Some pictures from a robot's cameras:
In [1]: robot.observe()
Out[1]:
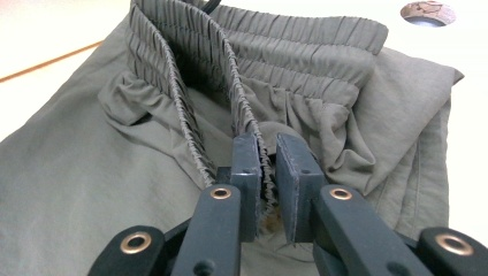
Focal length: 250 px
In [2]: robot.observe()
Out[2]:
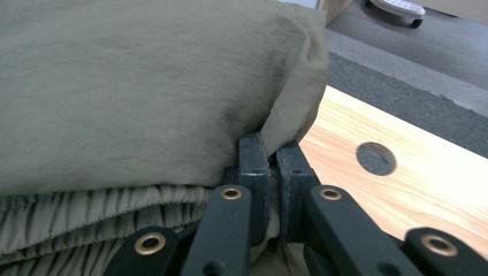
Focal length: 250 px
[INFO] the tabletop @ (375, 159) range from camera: 12 in
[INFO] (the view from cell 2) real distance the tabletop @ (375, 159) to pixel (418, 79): 49 in
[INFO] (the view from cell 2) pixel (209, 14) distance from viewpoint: 4 in
